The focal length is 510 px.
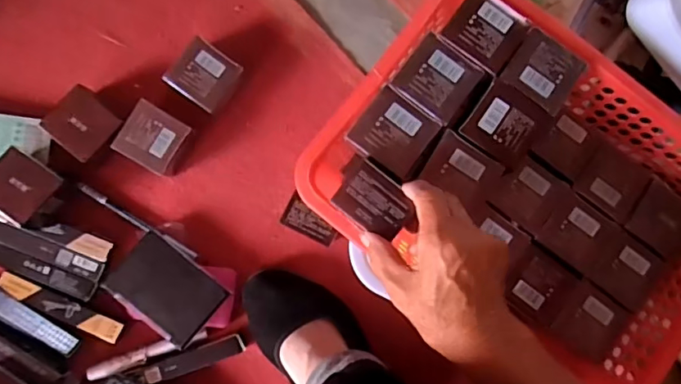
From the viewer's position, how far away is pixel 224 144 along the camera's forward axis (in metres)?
0.543

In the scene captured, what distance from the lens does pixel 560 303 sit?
41.6 centimetres

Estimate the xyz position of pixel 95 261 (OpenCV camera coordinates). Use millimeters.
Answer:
(-235, 67, 510)

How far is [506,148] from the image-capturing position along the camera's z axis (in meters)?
0.384

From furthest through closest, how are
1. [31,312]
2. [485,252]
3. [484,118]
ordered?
[31,312] > [484,118] > [485,252]

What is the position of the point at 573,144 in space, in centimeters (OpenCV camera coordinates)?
(19.9, -4.0, 42.4)

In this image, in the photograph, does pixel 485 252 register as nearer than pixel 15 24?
Yes

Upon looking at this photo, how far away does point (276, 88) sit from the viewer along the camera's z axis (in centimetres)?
54.5

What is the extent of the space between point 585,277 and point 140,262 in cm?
41.5

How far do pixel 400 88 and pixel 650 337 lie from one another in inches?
11.33

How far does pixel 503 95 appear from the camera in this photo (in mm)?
390

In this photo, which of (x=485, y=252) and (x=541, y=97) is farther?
(x=541, y=97)

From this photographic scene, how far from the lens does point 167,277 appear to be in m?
0.512

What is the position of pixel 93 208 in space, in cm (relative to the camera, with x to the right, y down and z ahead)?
(-23.7, 1.6, 51.4)

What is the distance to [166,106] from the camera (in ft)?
1.760

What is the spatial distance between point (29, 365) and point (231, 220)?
0.727 feet

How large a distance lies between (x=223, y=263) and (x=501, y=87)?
0.324 meters

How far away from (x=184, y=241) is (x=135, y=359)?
0.122 m

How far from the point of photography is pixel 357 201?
1.192 ft

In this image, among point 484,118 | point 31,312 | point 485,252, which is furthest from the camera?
point 31,312

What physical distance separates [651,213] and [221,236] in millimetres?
406

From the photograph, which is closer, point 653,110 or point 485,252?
point 485,252

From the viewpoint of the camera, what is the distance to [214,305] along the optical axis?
0.509 meters
